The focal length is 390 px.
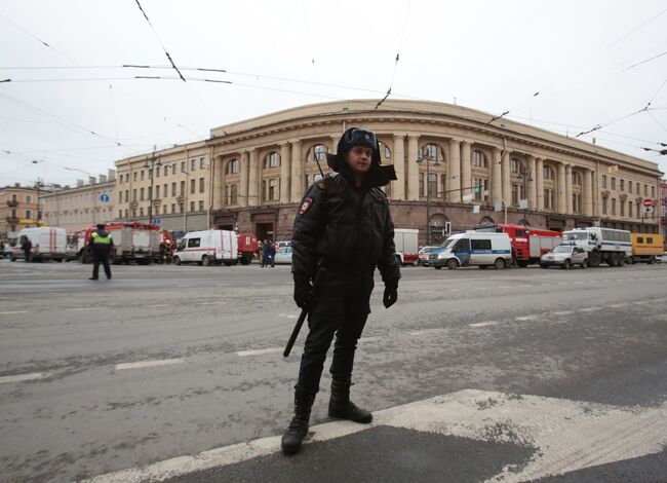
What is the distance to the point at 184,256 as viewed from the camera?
2842 centimetres

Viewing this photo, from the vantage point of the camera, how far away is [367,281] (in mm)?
2473

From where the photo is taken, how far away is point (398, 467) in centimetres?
195

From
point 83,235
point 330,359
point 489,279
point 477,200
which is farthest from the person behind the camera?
point 477,200

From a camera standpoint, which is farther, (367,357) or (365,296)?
(367,357)

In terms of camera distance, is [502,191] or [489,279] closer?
[489,279]

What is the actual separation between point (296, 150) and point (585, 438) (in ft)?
140

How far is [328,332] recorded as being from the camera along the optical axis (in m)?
2.35

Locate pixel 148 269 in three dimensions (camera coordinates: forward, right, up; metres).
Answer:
(19.52, -9.35, -1.42)

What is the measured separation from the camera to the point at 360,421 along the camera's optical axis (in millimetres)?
2434

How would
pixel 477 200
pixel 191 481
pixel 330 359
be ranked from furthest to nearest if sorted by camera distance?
pixel 477 200
pixel 330 359
pixel 191 481

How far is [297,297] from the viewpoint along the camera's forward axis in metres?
2.31

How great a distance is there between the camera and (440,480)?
1.83 meters

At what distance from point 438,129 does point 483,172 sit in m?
8.38

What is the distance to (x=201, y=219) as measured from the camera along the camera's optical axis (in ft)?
166

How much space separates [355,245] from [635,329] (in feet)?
18.0

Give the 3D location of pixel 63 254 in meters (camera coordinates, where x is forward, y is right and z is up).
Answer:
(30.94, -21.64, -1.03)

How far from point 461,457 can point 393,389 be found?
1021 mm

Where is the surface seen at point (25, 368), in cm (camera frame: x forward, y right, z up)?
(338, -269, -111)

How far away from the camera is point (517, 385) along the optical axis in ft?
10.5

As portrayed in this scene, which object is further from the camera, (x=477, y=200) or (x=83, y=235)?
(x=477, y=200)

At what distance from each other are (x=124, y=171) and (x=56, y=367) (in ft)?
220

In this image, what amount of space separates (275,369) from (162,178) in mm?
59117
